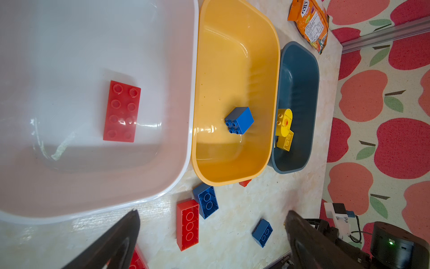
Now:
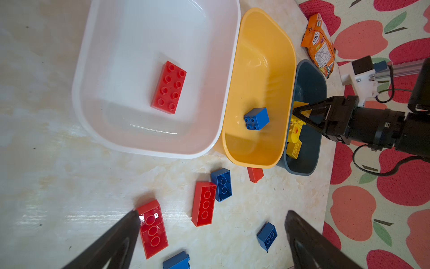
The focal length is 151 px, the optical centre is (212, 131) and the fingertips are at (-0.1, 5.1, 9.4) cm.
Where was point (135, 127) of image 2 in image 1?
[87, 167]
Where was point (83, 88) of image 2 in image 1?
out of view
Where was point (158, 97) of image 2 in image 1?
[108, 128]
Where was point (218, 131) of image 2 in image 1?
[187, 157]
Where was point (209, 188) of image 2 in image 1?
[191, 209]
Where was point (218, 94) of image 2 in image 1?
[183, 111]
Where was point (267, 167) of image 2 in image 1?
[254, 176]
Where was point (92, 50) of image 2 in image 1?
out of view
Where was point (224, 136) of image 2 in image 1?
[194, 161]
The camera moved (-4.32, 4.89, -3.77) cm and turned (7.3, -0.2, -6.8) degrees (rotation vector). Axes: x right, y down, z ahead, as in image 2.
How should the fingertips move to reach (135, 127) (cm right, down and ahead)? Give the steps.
Same point in image 1: (87, 167)
Lens distortion: small
Corrected for the turn = (87, 167) rotated by (-7.3, 0.2, 6.8) degrees = (79, 172)
Shift in x = 79 - 135 = -56 px
Pixels from centre = 79 - 212 = -133 px
Depth = (focal length * move right - pixels from centre * move ahead) / shift = (151 * (-4.32) - (-133) * (-3.77)) / (-56) = (-652.32 - 501.41) / (-56) = -1153.73 / (-56) = 20.6 cm
Right of the camera = (x - centre x) * depth / focal length = (135 - 212) * 20.6 / 151 = -10.5 cm
Down from the camera = (y - centre y) * depth / focal length = (127 - 131) * 20.6 / 151 = -0.5 cm
Offset = (right, down, depth) - fingertips = (-10.5, -0.5, 20.6) - (-0.1, 5.1, 9.4) = (-10.4, -5.6, 11.2) cm
Between the fingers? no
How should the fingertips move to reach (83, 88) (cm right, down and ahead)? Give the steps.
Same point in image 1: out of view, so can't triangulate
Estimated depth ~ 13.6 cm
Right of the camera ~ -11.6 cm
Down from the camera ~ -3.6 cm
Offset = (right, down, depth) - fingertips = (-11.6, -3.6, 13.6) - (-0.1, 5.1, 9.4) = (-11.5, -8.7, 4.2) cm
Between the fingers? no
